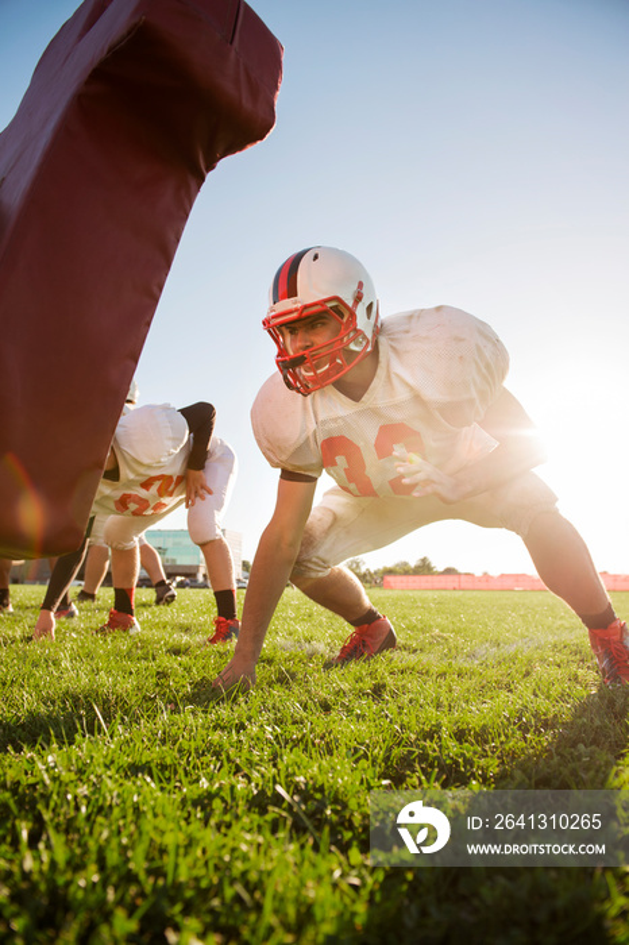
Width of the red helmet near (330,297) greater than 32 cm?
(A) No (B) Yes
(A)
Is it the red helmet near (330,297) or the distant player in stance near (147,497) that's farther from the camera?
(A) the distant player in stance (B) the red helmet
(A)
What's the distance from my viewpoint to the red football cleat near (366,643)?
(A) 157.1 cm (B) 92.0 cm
(A)
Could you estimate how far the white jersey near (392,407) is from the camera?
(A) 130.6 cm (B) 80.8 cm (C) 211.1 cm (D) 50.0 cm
(A)
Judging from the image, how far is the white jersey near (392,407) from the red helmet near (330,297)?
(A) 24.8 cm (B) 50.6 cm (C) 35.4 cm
(A)
